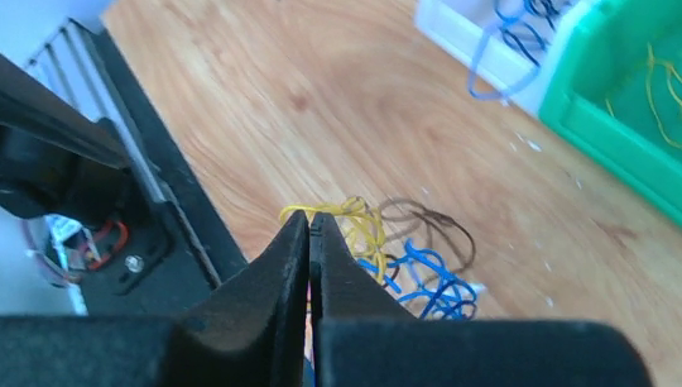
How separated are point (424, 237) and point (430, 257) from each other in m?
0.01

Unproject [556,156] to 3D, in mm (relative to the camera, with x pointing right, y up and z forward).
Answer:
(139, 24, 349)

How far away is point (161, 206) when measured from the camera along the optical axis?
500mm

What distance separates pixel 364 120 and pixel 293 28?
0.13 metres

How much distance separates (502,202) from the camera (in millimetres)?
356

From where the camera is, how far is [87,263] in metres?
0.51

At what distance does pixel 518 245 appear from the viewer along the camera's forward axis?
34.3 cm

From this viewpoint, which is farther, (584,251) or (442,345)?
(584,251)

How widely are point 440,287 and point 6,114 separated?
0.893 ft

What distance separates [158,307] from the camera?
46.0 cm

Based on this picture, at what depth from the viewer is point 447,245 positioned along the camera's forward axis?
364 mm

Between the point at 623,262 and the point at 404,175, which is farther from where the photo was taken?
the point at 404,175

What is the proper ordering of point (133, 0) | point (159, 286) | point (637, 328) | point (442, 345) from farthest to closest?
1. point (133, 0)
2. point (159, 286)
3. point (637, 328)
4. point (442, 345)

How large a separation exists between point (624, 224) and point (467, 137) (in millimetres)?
114

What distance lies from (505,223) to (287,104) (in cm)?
21.6

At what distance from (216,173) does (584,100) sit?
12.09 inches

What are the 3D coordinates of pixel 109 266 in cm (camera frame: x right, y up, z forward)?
(-21.1, -6.6, 49.7)

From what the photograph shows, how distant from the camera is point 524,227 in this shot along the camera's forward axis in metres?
0.34

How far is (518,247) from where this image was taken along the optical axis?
343 mm

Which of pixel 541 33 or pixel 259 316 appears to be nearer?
pixel 259 316

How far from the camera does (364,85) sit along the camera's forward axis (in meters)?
0.44

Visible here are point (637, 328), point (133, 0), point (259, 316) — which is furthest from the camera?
point (133, 0)

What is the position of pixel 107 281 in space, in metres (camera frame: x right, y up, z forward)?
(-0.209, -0.078, 0.491)
